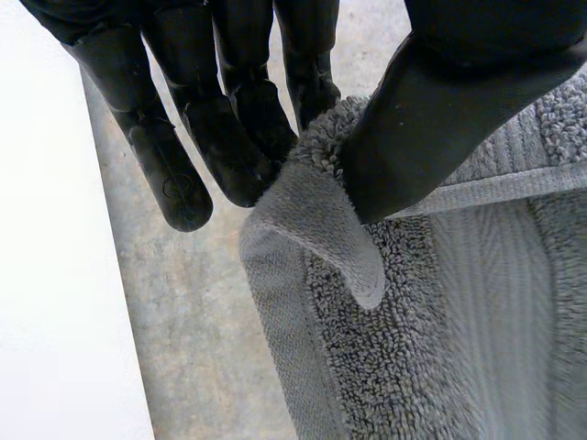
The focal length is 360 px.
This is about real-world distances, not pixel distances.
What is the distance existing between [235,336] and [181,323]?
0.083 m

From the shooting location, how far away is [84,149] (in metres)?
0.554

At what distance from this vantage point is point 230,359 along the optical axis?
1.737ft

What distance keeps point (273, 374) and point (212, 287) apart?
157mm

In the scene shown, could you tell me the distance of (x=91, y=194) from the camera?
0.545 meters

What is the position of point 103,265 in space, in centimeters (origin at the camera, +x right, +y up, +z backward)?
(-28.4, -6.3, -53.1)

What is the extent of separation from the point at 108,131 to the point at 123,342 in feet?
1.062

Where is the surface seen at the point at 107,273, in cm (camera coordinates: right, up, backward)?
(-27.8, -7.5, -53.3)

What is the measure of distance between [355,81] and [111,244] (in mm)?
435

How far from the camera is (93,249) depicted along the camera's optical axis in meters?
0.524

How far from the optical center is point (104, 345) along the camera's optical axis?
50.2 cm

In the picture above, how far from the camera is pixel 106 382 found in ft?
1.618

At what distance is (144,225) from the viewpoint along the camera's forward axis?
21.57 inches

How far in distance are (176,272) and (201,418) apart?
0.216m

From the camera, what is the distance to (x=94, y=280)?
51.3 centimetres

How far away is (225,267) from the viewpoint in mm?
542

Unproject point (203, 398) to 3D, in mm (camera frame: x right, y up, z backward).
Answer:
(-134, -258, -525)

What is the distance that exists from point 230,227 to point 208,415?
0.278 meters
